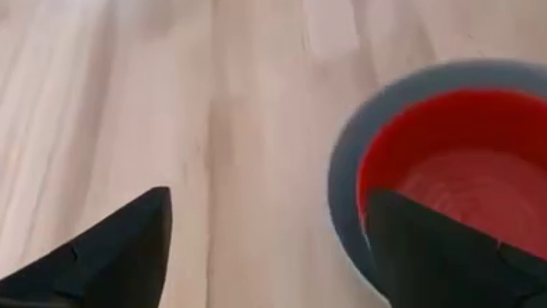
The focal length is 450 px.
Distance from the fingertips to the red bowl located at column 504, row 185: 185 mm.
